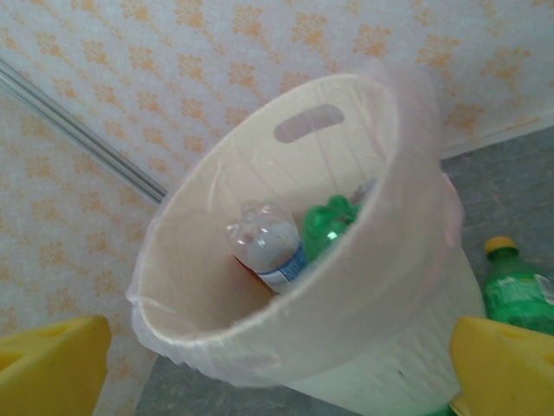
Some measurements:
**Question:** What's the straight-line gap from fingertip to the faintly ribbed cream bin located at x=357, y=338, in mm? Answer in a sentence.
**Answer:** The Euclidean distance from the gripper fingertips to the faintly ribbed cream bin located at x=357, y=338 is 121 millimeters.

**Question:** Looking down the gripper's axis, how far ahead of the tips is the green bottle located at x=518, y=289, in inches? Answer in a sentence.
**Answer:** Moving straight along its axis, the tool tip reaches the level of the green bottle located at x=518, y=289 after 7.4 inches.

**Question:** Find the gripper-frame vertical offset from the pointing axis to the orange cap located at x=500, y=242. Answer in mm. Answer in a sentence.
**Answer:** The up/down offset of the orange cap located at x=500, y=242 from the tool axis, in the gripper frame, is 133 millimeters down.

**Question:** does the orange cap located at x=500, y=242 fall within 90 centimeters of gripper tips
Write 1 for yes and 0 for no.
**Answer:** 1

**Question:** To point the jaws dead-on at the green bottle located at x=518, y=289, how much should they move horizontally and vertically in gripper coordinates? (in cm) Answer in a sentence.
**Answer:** In the gripper's frame, pointing the fingers straight at the green bottle located at x=518, y=289 calls for a shift of 23.0 centimeters right and 14.4 centimeters down.

